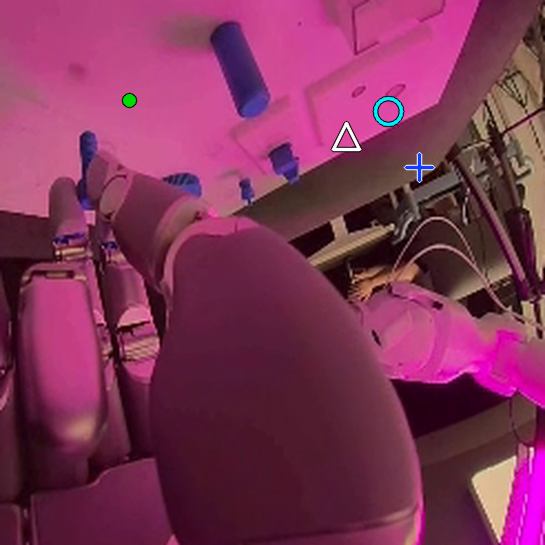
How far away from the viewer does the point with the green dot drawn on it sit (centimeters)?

In this image, the depth of the point with the green dot drawn on it is roughly 16 centimetres.

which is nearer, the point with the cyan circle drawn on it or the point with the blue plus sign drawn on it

Of the point with the cyan circle drawn on it and the point with the blue plus sign drawn on it, the shallower in depth is the point with the cyan circle drawn on it.

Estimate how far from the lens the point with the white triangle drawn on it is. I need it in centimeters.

By my estimate, the point with the white triangle drawn on it is 33 centimetres from the camera.

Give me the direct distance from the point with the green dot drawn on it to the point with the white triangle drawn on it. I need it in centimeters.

Between the point with the green dot drawn on it and the point with the white triangle drawn on it, the distance is 25 centimetres.

